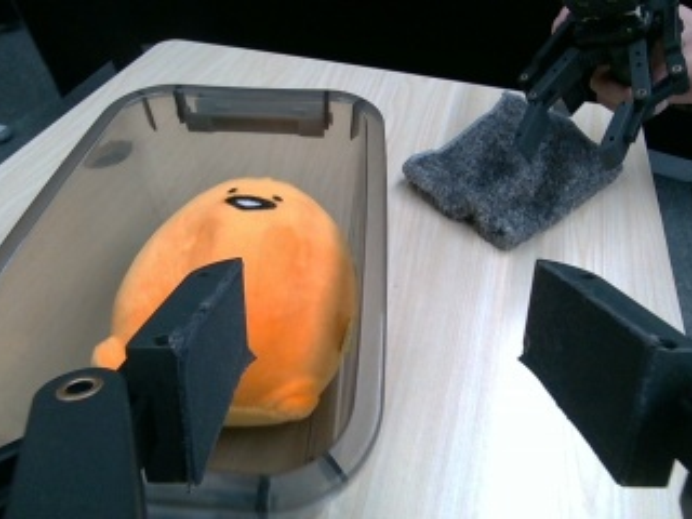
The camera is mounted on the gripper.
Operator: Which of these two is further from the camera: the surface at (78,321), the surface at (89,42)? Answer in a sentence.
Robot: The surface at (89,42) sits farther back.
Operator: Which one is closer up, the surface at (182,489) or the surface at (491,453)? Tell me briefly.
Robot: Looks like the surface at (182,489).
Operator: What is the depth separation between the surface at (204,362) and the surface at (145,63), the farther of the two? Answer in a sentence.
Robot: The surface at (145,63) is 50.5 cm farther back.
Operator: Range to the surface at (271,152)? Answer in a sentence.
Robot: I'd say 31.8 cm.
